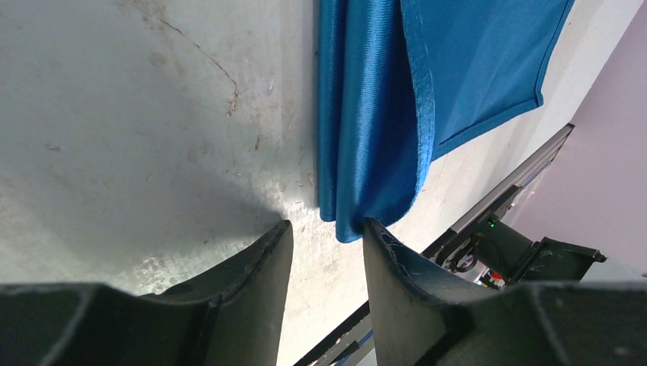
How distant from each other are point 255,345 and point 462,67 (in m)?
0.17

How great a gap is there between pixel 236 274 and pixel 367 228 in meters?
0.06

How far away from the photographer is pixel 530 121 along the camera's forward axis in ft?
1.20

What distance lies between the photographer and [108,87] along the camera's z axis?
75 millimetres

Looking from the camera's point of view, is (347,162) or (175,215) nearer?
(175,215)

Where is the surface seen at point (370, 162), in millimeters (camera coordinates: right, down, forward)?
(19, -9, 137)

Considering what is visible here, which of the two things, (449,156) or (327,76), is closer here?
(327,76)

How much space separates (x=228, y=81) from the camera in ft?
0.31

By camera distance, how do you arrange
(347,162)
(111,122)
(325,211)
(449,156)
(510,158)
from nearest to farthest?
(111,122)
(347,162)
(325,211)
(449,156)
(510,158)

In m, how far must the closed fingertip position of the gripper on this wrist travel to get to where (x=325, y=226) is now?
0.03

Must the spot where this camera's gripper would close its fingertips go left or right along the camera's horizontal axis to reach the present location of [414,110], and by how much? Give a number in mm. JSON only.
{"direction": "right", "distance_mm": 39}

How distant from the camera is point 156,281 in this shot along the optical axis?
0.381 ft

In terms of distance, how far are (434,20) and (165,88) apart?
11.6cm

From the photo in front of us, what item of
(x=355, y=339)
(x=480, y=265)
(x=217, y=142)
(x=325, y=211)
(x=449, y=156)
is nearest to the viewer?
(x=217, y=142)

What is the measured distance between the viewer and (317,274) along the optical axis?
203 mm

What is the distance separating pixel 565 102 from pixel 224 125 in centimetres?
50.1

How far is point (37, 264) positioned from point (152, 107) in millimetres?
51

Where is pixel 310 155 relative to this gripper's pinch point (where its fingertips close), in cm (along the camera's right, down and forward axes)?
(-0.4, -3.0, -1.2)

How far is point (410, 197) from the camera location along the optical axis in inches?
6.54

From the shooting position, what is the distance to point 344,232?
0.516ft

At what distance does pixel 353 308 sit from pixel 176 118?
0.815 feet

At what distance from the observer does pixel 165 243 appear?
0.11 m

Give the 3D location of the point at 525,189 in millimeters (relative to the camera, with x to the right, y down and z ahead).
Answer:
(354, 9, 576)

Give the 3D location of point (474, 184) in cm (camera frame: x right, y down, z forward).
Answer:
(15.8, 0.0, 34.5)

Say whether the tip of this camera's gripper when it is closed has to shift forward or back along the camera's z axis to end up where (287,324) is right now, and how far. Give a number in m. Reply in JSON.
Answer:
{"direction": "forward", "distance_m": 0.064}

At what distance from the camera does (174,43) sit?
7.9 cm

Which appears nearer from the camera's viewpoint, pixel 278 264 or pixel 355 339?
pixel 278 264
